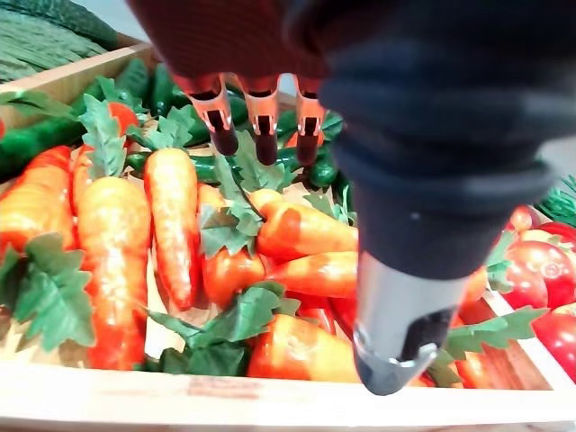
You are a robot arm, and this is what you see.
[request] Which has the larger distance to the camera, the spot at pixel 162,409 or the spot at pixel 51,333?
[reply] The spot at pixel 51,333
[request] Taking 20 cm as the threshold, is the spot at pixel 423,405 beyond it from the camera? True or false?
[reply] False
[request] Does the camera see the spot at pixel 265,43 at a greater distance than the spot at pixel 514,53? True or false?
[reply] True
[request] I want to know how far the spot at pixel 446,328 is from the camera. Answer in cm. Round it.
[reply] 8 cm
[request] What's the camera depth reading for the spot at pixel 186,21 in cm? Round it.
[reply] 7 cm
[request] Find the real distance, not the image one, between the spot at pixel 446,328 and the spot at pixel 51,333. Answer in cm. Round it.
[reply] 17 cm
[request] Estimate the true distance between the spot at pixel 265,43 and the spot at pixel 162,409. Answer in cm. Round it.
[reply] 13 cm
